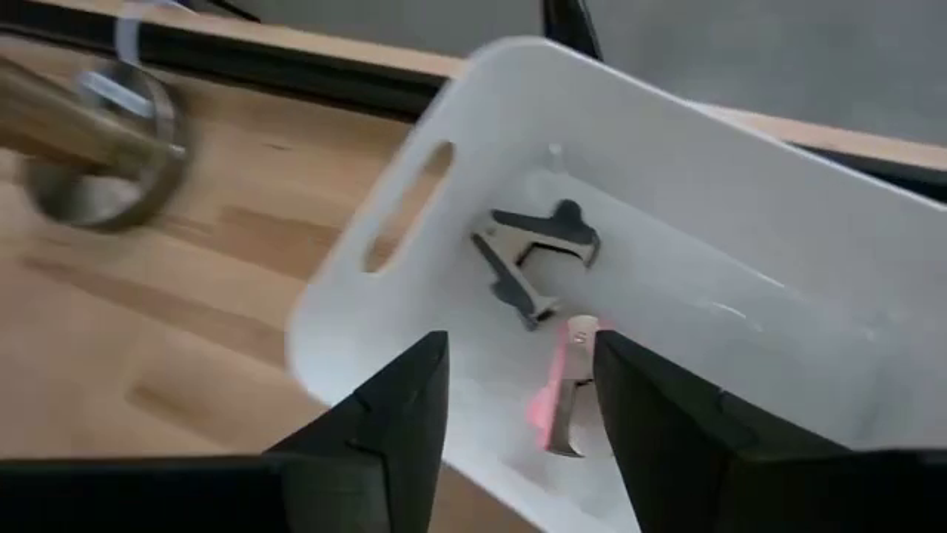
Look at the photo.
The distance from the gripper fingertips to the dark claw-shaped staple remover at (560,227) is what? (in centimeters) 9.7 centimeters
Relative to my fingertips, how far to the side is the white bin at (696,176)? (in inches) right by 2.6 inches
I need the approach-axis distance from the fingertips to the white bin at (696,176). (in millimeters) 75 millimeters
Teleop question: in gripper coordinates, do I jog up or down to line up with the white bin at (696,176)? up
